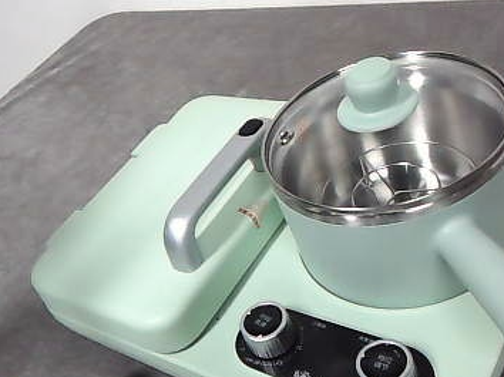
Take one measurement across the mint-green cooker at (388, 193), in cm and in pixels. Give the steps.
Physical span ≈ 17.3 cm
Opposite edges: (362, 304), (423, 52)
Span in the image = √((423 − 362)² + (304 − 52)²) = 259 px
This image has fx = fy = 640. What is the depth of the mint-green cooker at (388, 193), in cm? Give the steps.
Depth = focal length × physical span ÷ span in the image = 640 × 17.3 ÷ 259 = 42.7 cm
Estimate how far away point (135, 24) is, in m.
1.03
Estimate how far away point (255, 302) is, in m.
0.46
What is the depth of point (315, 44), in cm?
80.1
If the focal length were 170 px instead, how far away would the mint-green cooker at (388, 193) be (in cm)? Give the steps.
Depth = focal length × physical span ÷ span in the image = 170 × 17.3 ÷ 259 = 11.4 cm
